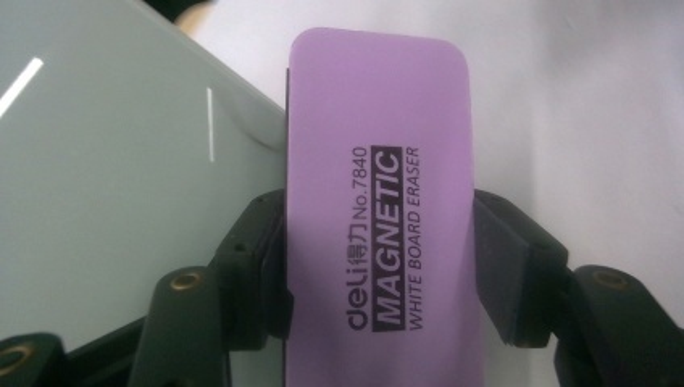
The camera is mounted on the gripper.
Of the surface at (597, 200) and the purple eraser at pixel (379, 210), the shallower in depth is the purple eraser at pixel (379, 210).
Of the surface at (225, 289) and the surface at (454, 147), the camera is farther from the surface at (454, 147).
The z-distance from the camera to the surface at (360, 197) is 3.1 inches.
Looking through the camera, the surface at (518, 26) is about 8.2 inches away.
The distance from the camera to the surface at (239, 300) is 2.6 inches.
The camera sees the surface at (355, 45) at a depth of 3.3 inches.
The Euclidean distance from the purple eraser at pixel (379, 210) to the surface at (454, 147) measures 1.0 inches.
